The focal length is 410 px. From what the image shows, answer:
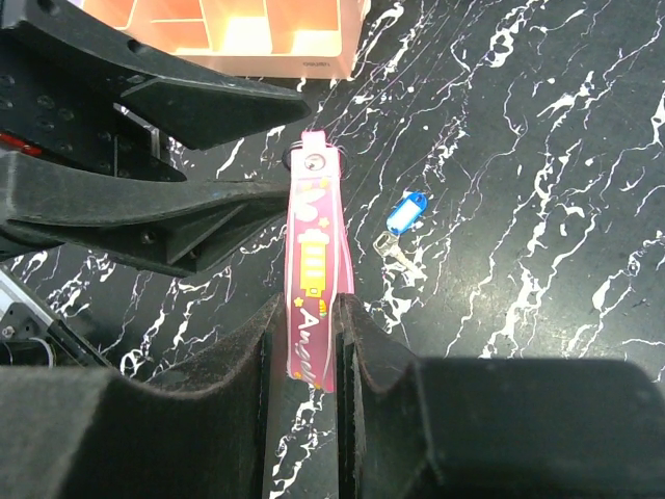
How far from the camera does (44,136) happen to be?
0.152m

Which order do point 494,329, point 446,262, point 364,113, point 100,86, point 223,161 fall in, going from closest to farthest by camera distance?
point 100,86
point 494,329
point 446,262
point 364,113
point 223,161

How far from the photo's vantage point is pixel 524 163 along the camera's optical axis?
388mm

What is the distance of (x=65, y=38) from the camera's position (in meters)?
0.153

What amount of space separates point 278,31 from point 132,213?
38.4 centimetres

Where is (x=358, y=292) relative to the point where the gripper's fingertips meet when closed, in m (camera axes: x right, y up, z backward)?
(0.034, -0.023, -0.263)

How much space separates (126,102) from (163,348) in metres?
0.351

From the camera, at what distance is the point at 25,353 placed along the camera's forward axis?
1.541 feet

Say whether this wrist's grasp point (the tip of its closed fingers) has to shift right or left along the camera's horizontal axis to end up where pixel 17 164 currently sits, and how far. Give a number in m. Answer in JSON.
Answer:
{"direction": "left", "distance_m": 0.092}

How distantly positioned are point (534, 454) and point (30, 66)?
19.8 cm

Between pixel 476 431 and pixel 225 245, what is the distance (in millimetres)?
190

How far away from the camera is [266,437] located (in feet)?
0.296

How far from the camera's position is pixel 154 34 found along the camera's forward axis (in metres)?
0.485

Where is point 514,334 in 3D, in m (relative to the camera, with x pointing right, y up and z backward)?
(0.162, -0.072, -0.364)

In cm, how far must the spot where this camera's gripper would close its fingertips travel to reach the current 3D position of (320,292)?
1.7

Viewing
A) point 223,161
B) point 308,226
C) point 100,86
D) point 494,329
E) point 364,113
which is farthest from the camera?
point 223,161

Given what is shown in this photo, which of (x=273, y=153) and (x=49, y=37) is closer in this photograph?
(x=49, y=37)

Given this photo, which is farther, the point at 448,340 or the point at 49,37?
the point at 448,340

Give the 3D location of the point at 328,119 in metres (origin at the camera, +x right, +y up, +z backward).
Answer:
(-0.005, 0.151, -0.459)

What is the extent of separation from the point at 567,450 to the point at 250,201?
0.166m

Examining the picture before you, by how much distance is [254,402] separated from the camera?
0.250 ft

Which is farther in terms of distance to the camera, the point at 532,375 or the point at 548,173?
the point at 548,173

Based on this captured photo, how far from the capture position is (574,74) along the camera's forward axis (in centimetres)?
39.0

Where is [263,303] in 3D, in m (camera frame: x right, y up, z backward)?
(-0.075, -0.053, -0.441)

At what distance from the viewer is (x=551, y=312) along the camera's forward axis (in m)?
0.358

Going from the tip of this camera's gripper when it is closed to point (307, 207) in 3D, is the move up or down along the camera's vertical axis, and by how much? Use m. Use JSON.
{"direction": "up", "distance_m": 0.032}

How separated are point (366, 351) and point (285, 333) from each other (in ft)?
0.159
